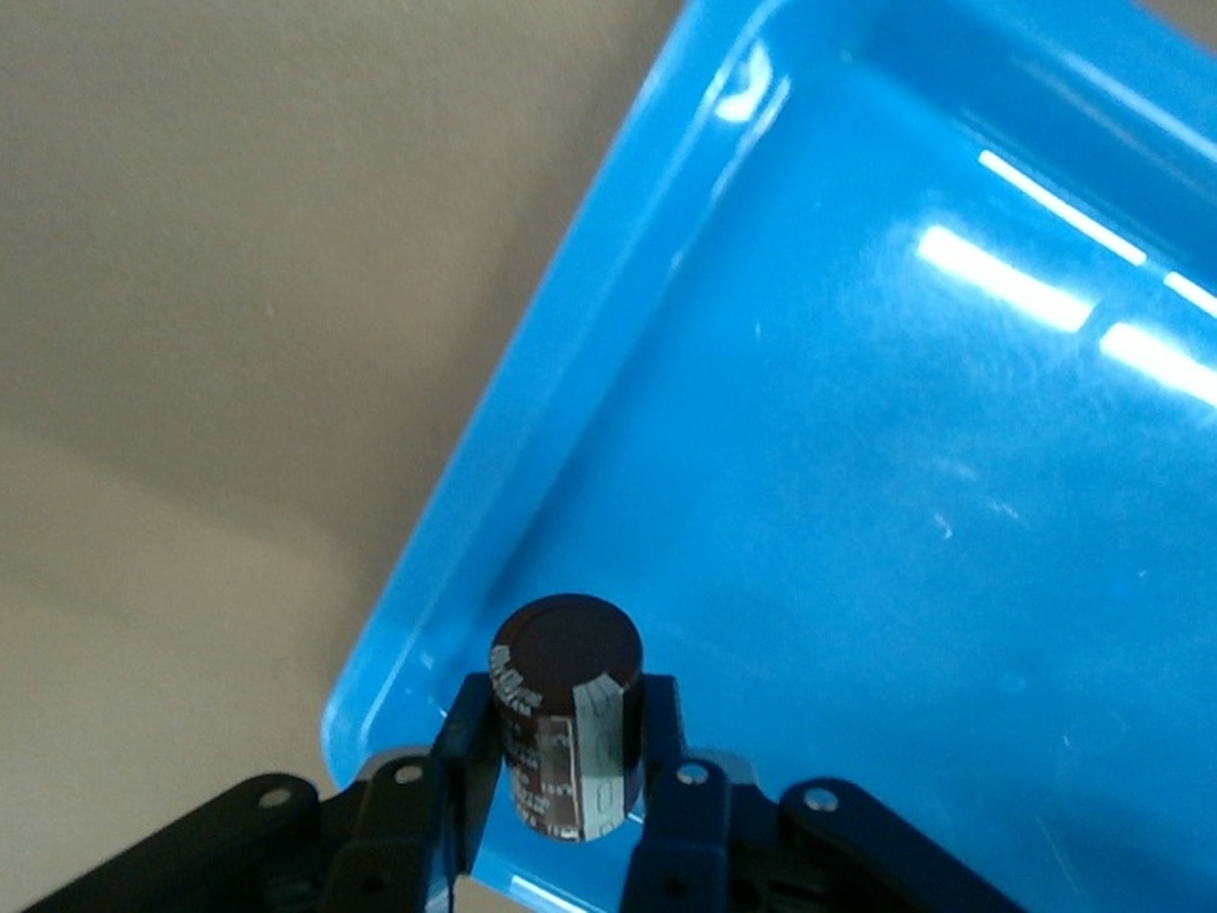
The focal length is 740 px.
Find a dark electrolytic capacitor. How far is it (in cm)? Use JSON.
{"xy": [565, 714], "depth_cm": 13.0}
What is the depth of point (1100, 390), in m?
0.177
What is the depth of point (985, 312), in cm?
17.3
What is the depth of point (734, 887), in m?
0.107
